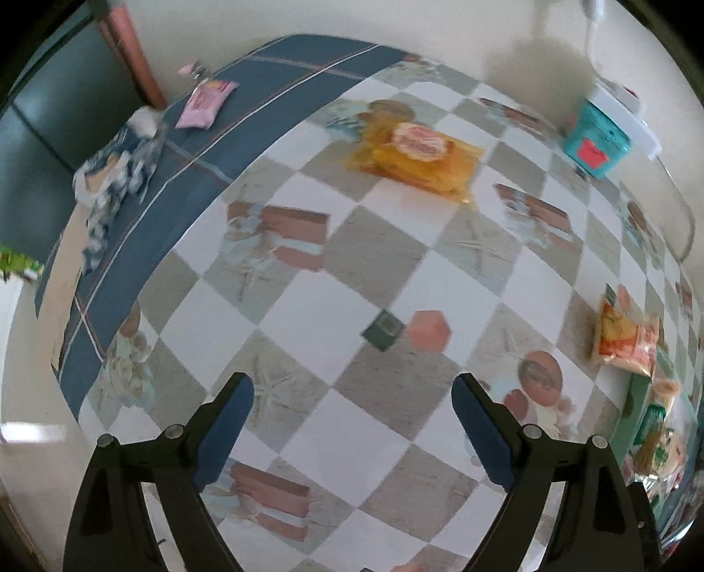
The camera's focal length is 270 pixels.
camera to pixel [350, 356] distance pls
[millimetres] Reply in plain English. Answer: Pixel [350, 356] appears at a camera distance of 176 millimetres.
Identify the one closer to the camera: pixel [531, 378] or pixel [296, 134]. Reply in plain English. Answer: For pixel [531, 378] versus pixel [296, 134], closer to the camera is pixel [531, 378].
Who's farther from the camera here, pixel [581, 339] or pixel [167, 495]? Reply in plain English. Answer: In terms of distance to the camera, between pixel [581, 339] and pixel [167, 495] the larger belongs to pixel [581, 339].
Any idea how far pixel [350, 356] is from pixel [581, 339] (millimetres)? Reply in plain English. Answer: The Euclidean distance from pixel [350, 356] to pixel [581, 339] measures 205 millimetres.
